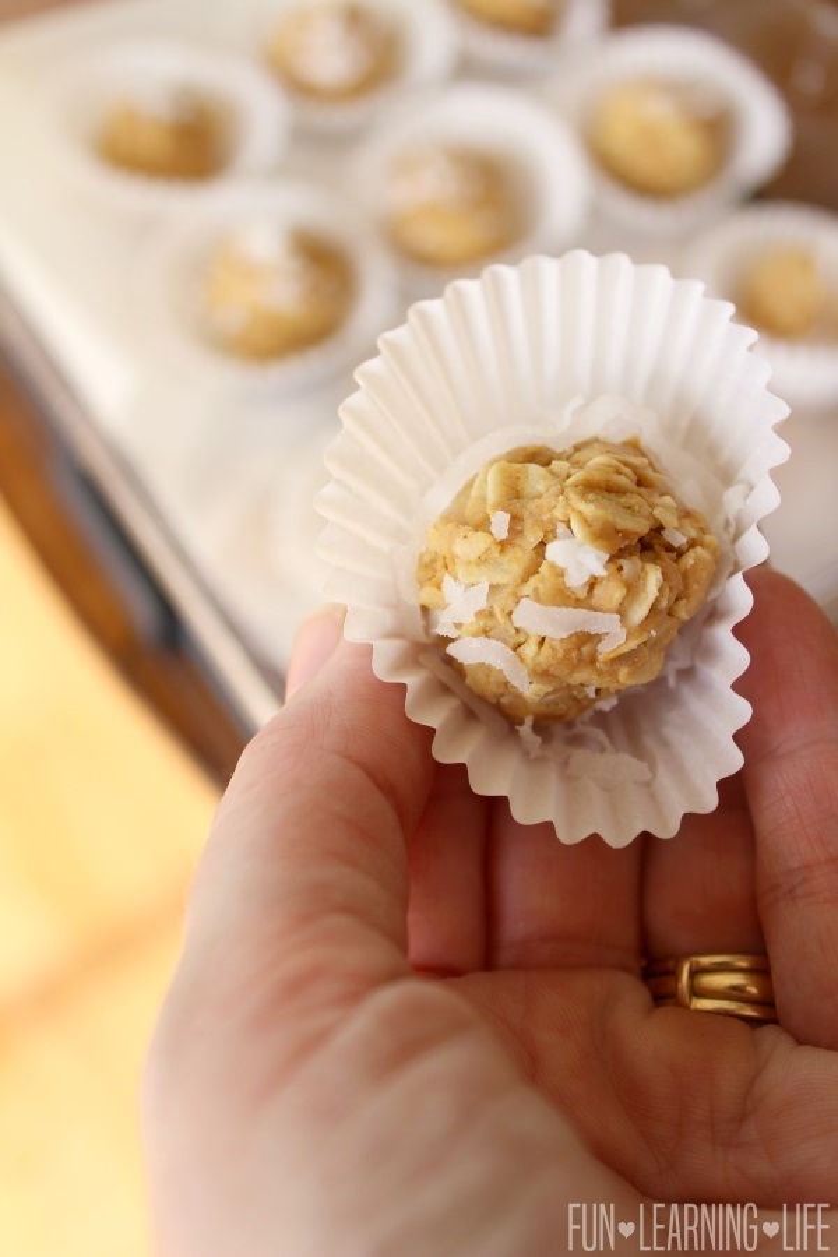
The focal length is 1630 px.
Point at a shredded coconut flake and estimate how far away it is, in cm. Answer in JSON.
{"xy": [569, 623], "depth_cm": 19.0}
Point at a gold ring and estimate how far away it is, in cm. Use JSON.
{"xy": [714, 985], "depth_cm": 21.0}
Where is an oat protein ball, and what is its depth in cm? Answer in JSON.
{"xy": [564, 576], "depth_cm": 18.9}
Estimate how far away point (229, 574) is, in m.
0.286
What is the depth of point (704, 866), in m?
0.219
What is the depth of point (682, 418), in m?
0.210
